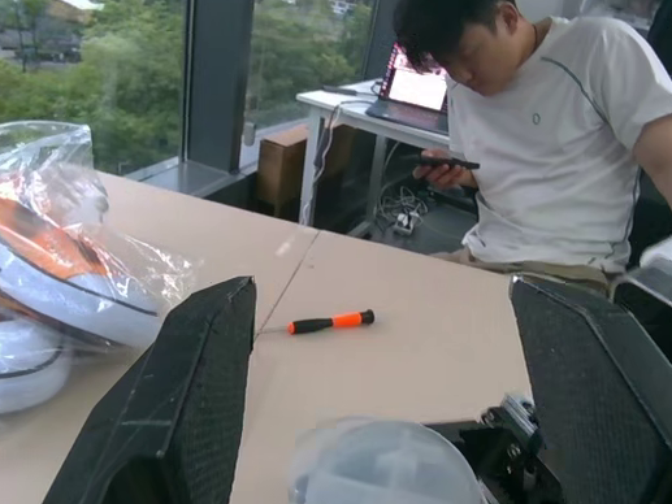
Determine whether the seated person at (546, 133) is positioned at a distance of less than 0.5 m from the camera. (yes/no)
no
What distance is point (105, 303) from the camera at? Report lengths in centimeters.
34.3 cm
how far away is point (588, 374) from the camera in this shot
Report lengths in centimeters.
7.2 cm
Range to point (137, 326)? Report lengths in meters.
0.361 m
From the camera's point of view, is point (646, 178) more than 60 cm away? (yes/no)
yes
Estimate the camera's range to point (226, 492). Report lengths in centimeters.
7.7 cm
